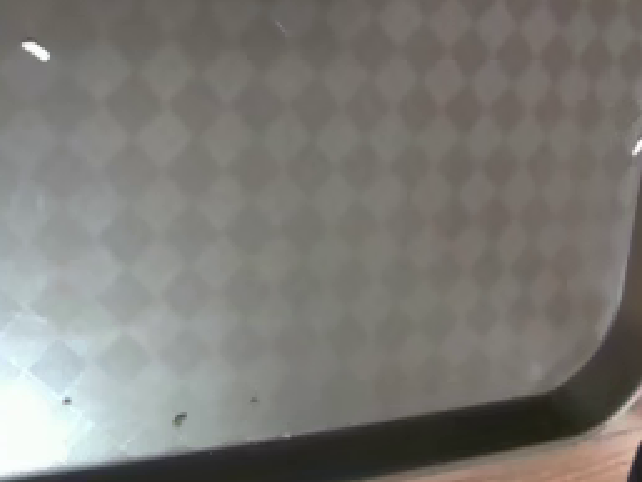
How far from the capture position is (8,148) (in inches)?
7.58

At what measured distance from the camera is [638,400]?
33.9 centimetres

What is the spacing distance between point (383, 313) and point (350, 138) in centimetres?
5.8

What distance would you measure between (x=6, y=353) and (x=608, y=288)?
21.2 centimetres

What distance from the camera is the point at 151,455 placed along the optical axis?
9.23 inches

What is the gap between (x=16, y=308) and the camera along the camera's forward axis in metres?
0.204

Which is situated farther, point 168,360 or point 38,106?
point 168,360

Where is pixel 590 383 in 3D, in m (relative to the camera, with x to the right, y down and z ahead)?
(0.098, 0.052, 0.310)

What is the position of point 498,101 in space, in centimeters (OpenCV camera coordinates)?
(5.6, -4.5, 26.2)

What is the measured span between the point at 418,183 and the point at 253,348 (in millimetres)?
72

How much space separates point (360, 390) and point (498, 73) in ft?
0.360

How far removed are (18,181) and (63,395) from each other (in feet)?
0.199

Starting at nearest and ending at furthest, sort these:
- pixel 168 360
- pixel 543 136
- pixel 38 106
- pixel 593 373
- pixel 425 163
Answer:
pixel 38 106 < pixel 168 360 < pixel 425 163 < pixel 543 136 < pixel 593 373

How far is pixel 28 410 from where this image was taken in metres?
0.213

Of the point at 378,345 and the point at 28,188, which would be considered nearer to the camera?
the point at 28,188

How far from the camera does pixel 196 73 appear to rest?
0.691 feet

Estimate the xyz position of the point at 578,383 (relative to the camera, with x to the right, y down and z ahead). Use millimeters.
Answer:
(93, 52, 309)

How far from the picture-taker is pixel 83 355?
216 millimetres

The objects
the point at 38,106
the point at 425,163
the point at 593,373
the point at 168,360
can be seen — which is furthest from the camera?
the point at 593,373

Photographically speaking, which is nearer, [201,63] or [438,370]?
[201,63]

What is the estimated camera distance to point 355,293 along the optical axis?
0.254 m

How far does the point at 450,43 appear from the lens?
0.247 meters

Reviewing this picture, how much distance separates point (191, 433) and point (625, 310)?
17.0 cm
